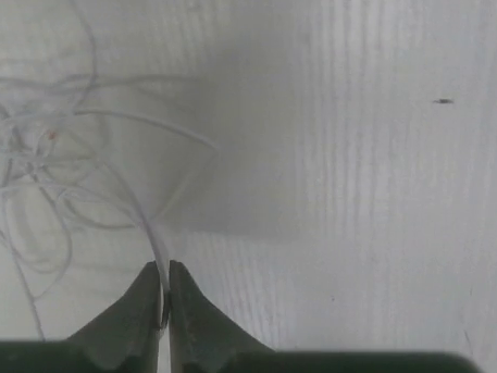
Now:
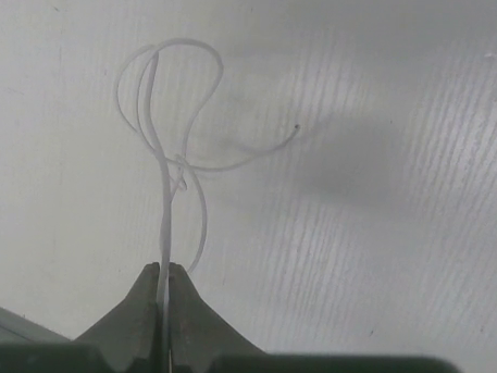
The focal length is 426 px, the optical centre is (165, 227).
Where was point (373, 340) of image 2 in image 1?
hidden
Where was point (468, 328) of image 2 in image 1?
[320, 303]
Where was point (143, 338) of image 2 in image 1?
on the gripper
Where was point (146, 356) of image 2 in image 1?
on the gripper
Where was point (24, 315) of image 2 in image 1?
out of view
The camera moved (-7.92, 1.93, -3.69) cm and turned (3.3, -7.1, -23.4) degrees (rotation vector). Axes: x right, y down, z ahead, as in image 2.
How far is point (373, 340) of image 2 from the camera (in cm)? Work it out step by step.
Same point in image 1: hidden, so can't triangulate
Estimated depth ≈ 22.0 cm
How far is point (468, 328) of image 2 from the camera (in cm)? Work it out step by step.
Same point in image 1: (320, 303)
Lens distortion: small
Without the rotation = (320, 303) rotated by (-3.3, 7.1, 23.4) degrees = (332, 403)
Shift in x = 332 − 468 = -136 px
Pixels from centre = 332 − 165 = 167 px
Depth = (focal length × move right − pixels from centre × move ahead) / shift = (426 × (-7.92) − 167 × (-3.69)) / (-136) = (-3373.92 − (-616.23)) / (-136) = -2757.69 / (-136) = 20.3 cm
